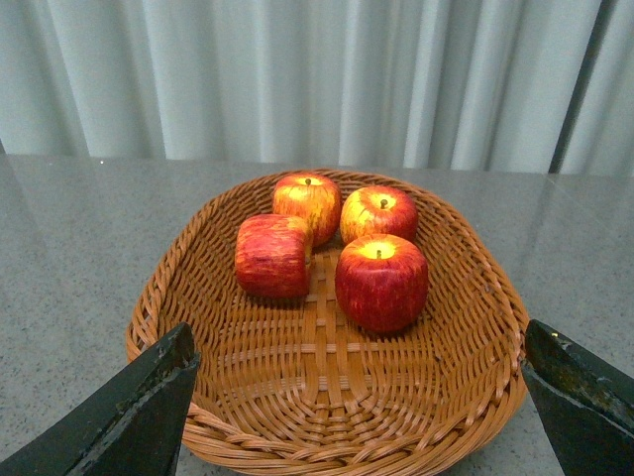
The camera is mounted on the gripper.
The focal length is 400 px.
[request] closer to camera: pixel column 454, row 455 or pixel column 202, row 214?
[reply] pixel column 454, row 455
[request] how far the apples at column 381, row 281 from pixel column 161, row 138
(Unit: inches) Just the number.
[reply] 22.7
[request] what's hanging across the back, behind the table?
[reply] It's a pale grey pleated curtain.
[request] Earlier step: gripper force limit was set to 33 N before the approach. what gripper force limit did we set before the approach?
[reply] The gripper force limit was set to 33 N.
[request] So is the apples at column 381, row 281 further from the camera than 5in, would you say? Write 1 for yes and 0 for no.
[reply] 1
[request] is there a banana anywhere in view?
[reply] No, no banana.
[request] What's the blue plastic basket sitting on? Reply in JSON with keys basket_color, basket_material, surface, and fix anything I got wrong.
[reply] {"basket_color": "brown", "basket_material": "woven wicker", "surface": "grey speckled surface"}
